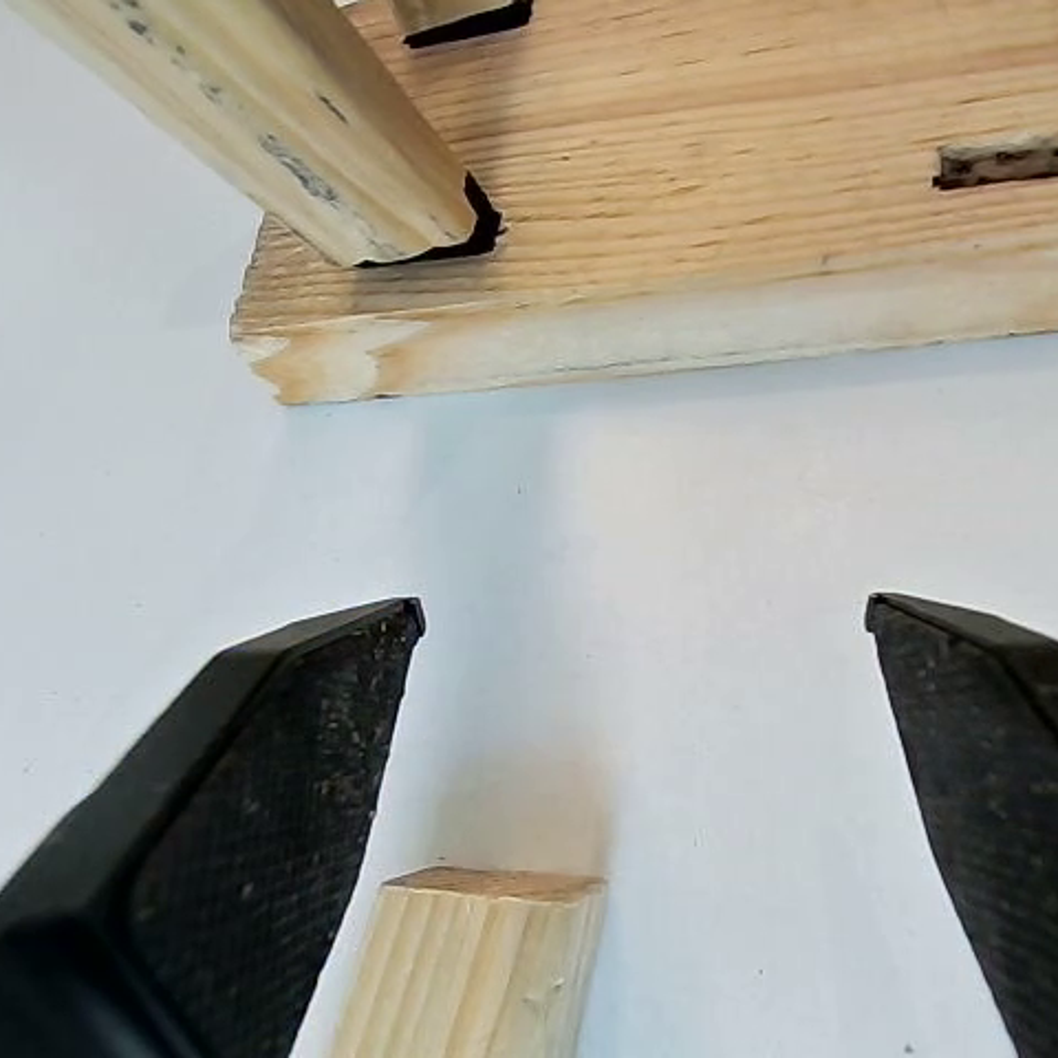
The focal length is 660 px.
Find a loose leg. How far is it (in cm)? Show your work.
Location: (466, 973)
Edges: (360, 962), (591, 962)
Size in pixels = 591 − 360 = 231 px
Actual size ≈ 3.9 cm
Distance = focal length × actual size ÷ size in pixels = 660 × 3.9 ÷ 231 = 11.1 cm
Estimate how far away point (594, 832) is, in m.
0.13
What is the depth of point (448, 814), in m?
0.13
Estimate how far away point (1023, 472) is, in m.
0.14
